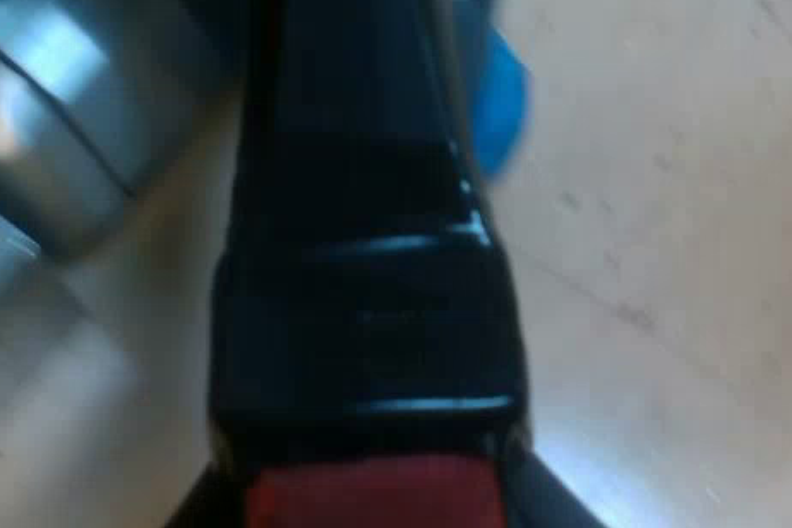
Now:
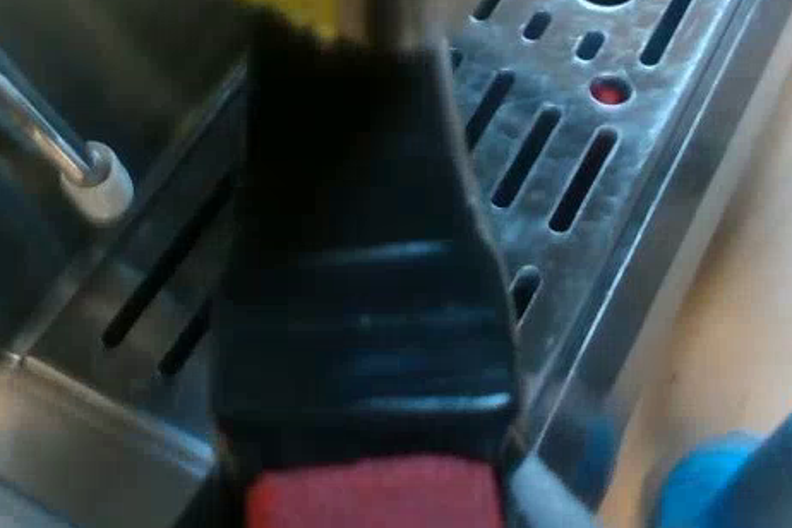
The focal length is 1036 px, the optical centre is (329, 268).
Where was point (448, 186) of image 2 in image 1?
moved
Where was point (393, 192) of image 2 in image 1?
moved
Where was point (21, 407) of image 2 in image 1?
out of view
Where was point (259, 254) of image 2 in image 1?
moved
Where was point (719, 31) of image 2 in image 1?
out of view
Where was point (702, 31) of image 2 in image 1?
out of view
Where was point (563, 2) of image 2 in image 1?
out of view
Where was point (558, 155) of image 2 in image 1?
out of view
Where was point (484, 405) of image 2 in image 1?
moved
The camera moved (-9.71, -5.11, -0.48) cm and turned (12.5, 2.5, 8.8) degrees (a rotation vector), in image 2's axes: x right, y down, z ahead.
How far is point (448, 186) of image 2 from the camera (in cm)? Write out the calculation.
In image 1: it moved, so can't triangulate
Depth by eye: about 9.5 cm
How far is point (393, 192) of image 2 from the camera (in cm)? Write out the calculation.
In image 1: it moved, so can't triangulate
Depth by eye: about 9.4 cm
